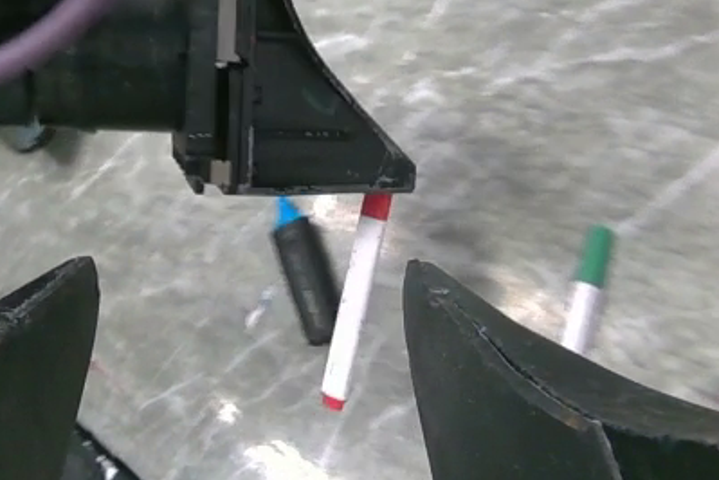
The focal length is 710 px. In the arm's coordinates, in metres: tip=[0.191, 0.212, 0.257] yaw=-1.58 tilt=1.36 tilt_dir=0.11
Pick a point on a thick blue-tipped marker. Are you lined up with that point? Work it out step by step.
Thick blue-tipped marker: at (300, 248)
Going straight down, the gripper lands at: (506, 426)
Gap right in the picture ≈ -0.101 m
Gap up in the picture ≈ 0.104 m
Picture right, in the arm's axes = (cos(yaw), sin(yaw)) = (cos(-1.58), sin(-1.58)) = (-0.009, -1.000)
Picture up, in the arm's axes = (-sin(yaw), cos(yaw)) = (1.000, -0.009)
Move = gap right × picture right + gap up × picture up = -0.101 × (-0.009, -1.000) + 0.104 × (1.000, -0.009) = (0.105, 0.100) m
Target = tip + move = (0.191, 0.212) + (0.105, 0.100) = (0.296, 0.312) m
Distance to move = √(0.105² + 0.100²) = 0.145 m
Lined up (within 0.02 m)? 0.145 ≥ 0.02, so no
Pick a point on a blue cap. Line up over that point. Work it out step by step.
Blue cap: at (287, 213)
Going straight down, the gripper lands at: (506, 426)
Gap right in the picture ≈ -0.110 m
Gap up in the picture ≈ 0.129 m
Picture right, in the arm's axes = (cos(yaw), sin(yaw)) = (cos(-1.58), sin(-1.58)) = (-0.009, -1.000)
Picture up, in the arm's axes = (-sin(yaw), cos(yaw)) = (1.000, -0.009)
Move = gap right × picture right + gap up × picture up = -0.110 × (-0.009, -1.000) + 0.129 × (1.000, -0.009) = (0.130, 0.109) m
Target = tip + move = (0.191, 0.212) + (0.130, 0.109) = (0.321, 0.321) m
Distance to move = √(0.130² + 0.109²) = 0.170 m
Lined up to begin with (within 0.02 m)? 0.170 ≥ 0.02, so no
